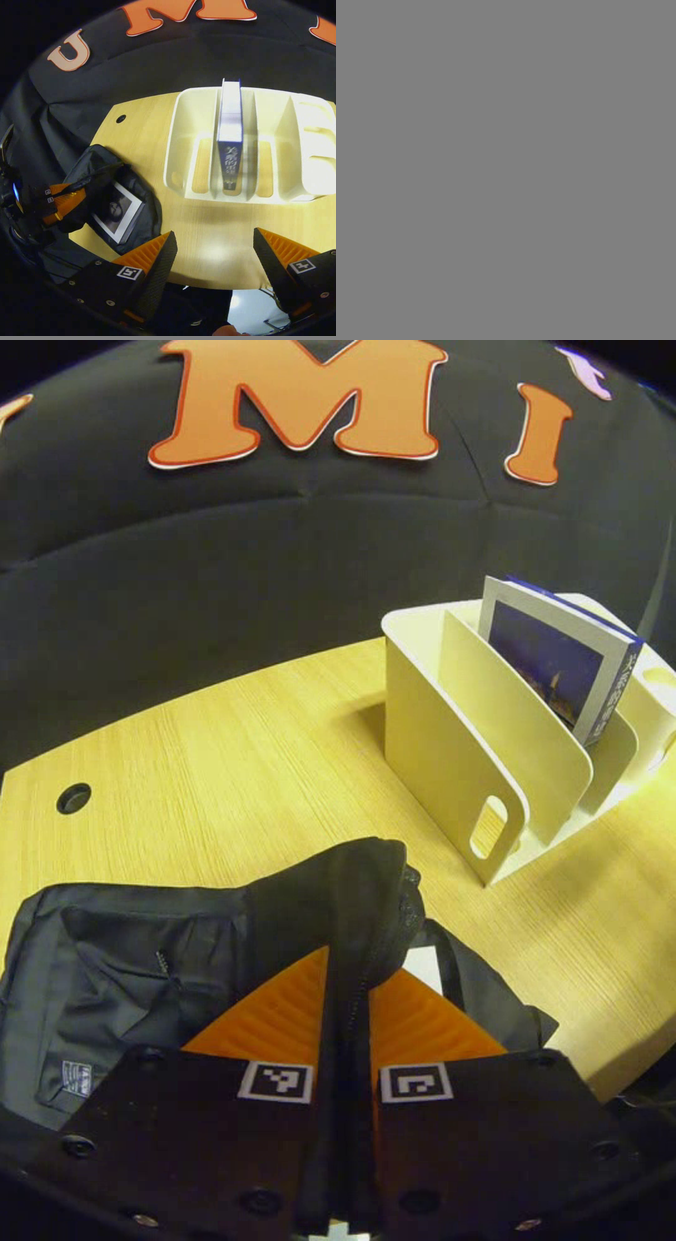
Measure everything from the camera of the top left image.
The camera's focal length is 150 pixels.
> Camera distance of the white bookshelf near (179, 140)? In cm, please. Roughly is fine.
33
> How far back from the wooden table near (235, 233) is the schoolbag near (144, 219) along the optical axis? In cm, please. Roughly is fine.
8
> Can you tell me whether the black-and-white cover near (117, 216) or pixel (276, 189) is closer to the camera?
pixel (276, 189)
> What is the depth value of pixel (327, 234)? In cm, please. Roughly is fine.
17
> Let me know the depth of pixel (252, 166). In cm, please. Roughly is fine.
33
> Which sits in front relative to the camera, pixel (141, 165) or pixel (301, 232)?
pixel (301, 232)
